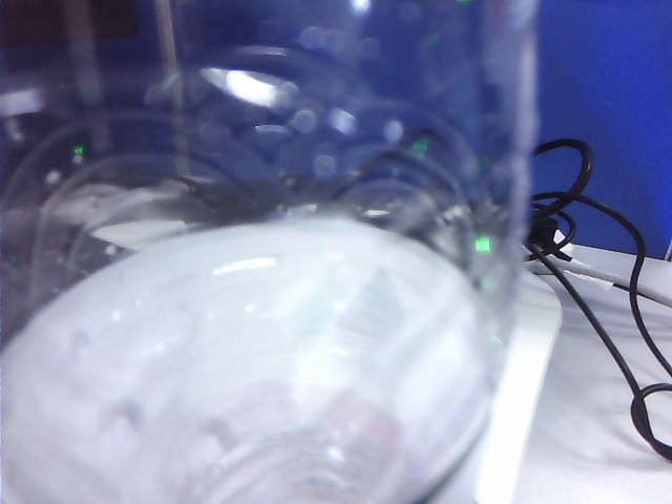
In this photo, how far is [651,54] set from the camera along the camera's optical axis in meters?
0.31

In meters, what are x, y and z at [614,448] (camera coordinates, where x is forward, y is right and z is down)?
(0.228, 0.129, 0.093)

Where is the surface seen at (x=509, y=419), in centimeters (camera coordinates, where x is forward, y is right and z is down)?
(21.0, 7.2, 7.3)

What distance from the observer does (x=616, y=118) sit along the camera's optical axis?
33.4cm

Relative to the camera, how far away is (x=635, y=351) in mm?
279

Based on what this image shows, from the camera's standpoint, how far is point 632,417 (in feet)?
0.78

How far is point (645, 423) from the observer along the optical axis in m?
0.23

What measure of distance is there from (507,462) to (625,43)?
0.921 ft

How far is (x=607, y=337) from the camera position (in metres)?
0.25

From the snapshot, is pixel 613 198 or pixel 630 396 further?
pixel 613 198

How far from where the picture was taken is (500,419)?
0.21m

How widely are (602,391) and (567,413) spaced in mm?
31

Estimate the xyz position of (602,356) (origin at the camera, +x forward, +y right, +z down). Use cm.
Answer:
(28.1, 15.1, 6.0)

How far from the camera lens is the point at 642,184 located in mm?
342

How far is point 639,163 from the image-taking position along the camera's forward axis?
33.8 cm

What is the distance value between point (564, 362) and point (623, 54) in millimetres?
208

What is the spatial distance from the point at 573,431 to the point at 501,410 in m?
0.05

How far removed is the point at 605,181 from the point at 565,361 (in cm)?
15.4

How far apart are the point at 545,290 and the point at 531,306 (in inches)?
0.86

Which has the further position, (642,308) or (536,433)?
(642,308)
